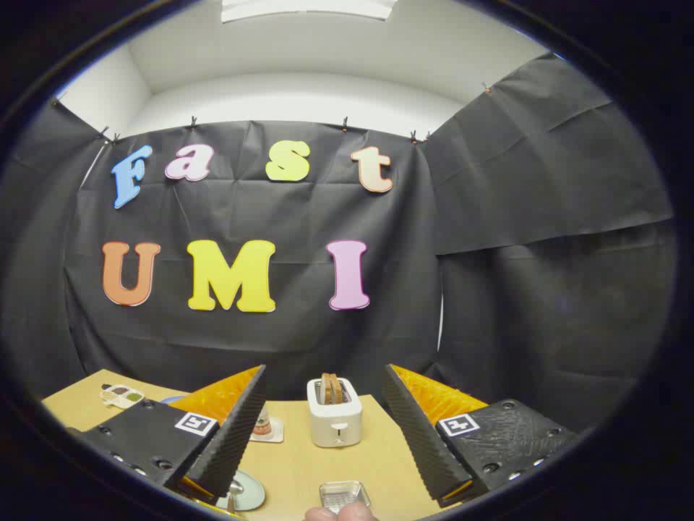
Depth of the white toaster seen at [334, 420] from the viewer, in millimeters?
About 379 mm.

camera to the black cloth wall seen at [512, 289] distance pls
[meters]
About 0.564 m.

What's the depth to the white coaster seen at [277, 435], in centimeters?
About 42.3 cm.

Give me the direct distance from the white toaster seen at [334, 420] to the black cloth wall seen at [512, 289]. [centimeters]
About 62.3 cm.

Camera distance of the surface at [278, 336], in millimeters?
About 783 mm.

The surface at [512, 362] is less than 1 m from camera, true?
Yes.

